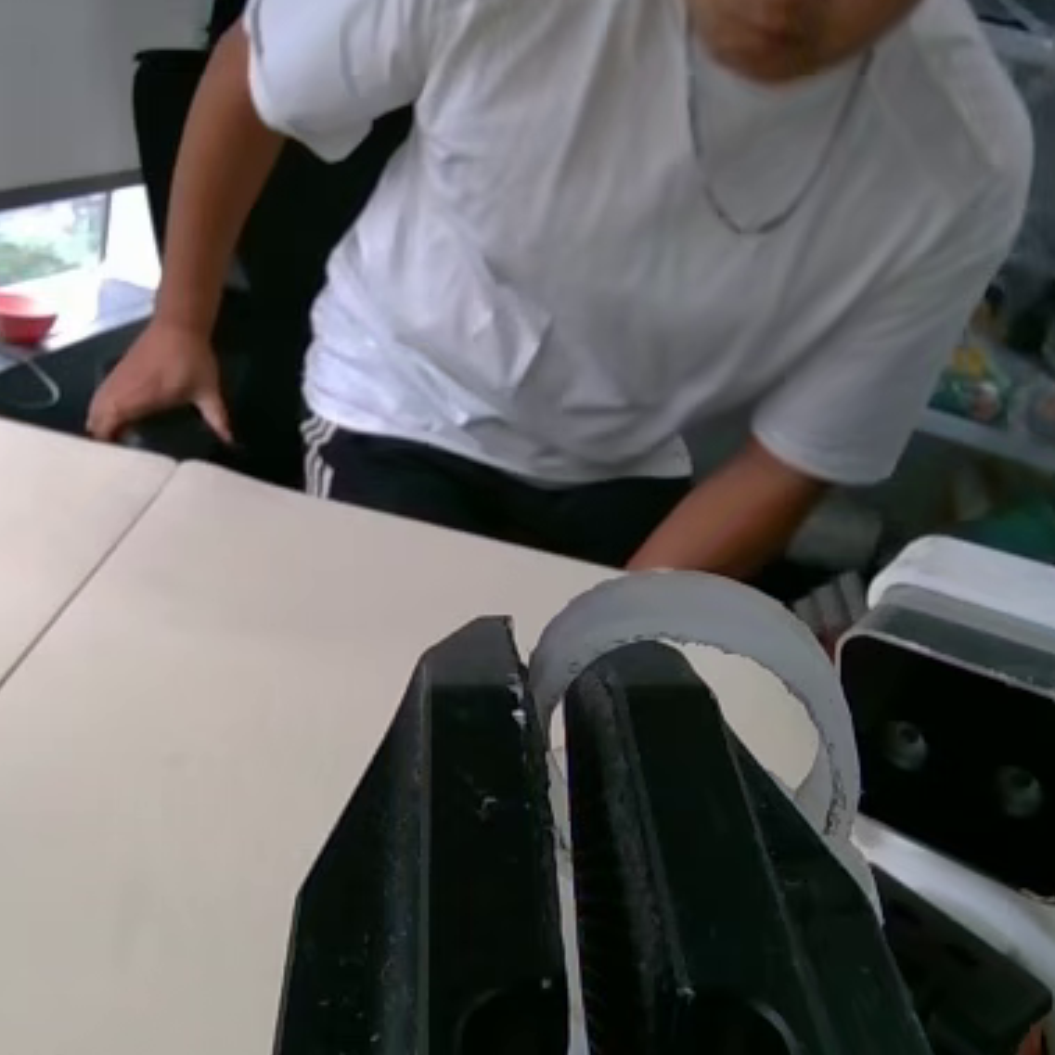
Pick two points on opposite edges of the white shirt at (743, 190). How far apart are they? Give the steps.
Actual size ≈ 44.9 cm
Edges: (377, 190), (1025, 190)
Size in pixels = 1025 - 377 = 648 px
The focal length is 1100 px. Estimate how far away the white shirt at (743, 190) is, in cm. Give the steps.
Depth = focal length * actual size / size in pixels = 1100 * 44.9 / 648 = 76.2 cm
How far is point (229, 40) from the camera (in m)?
0.804
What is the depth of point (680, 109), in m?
0.700
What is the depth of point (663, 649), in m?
0.087
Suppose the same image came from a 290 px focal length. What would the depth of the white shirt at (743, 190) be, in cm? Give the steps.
Depth = focal length * actual size / size in pixels = 290 * 44.9 / 648 = 20.1 cm
